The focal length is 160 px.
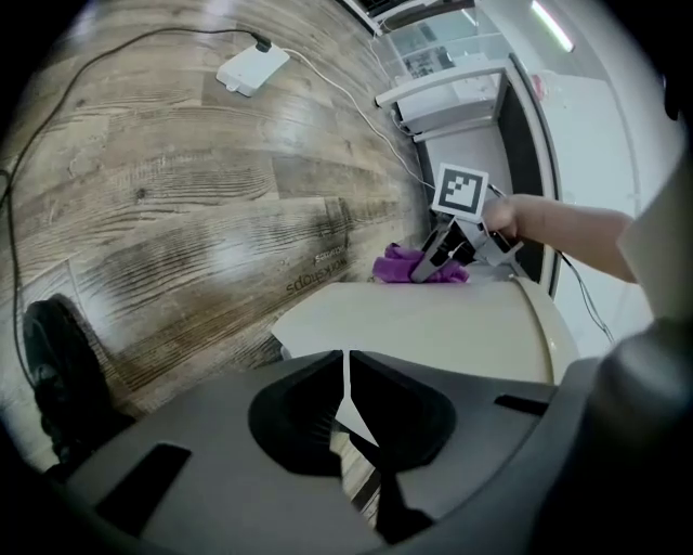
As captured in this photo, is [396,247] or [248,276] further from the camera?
[396,247]

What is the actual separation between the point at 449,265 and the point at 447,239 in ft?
0.211

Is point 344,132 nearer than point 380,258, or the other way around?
point 380,258

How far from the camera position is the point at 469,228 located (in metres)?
0.180

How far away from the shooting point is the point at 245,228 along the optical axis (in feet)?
0.793

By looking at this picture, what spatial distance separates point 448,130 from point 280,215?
1.524 metres

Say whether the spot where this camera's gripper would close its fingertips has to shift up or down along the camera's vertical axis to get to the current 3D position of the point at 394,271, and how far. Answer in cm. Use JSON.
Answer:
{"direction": "up", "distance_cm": 5.3}

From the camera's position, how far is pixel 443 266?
0.255 meters

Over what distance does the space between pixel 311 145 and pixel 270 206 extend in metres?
0.204

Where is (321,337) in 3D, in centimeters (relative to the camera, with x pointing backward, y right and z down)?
(-21.1, -3.3, 8.9)

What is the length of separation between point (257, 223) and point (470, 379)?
1.042ft

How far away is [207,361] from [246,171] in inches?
12.39

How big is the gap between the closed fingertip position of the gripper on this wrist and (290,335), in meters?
0.170

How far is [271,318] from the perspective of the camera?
27.8cm

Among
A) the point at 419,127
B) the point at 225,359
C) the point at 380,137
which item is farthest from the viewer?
the point at 419,127

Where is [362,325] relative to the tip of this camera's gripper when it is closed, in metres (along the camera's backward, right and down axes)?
(-0.100, 0.013, 0.019)

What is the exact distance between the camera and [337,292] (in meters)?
0.330

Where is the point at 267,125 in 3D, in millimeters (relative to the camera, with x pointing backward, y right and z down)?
(-250, -158, -296)

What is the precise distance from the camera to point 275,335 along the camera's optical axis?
0.266 meters

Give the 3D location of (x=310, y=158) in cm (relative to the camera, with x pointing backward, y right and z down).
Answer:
(-34.0, -8.4, -26.4)

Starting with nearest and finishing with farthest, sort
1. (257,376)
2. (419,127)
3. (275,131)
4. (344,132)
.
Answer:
(257,376) < (275,131) < (344,132) < (419,127)

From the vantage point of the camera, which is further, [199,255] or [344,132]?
[344,132]

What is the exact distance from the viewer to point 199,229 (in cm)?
18.8

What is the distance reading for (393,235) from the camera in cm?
69.8

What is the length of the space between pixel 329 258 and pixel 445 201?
10.80 inches

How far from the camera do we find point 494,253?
0.626 ft

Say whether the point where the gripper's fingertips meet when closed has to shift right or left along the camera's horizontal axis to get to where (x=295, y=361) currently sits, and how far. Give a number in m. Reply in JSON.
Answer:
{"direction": "left", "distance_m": 0.035}
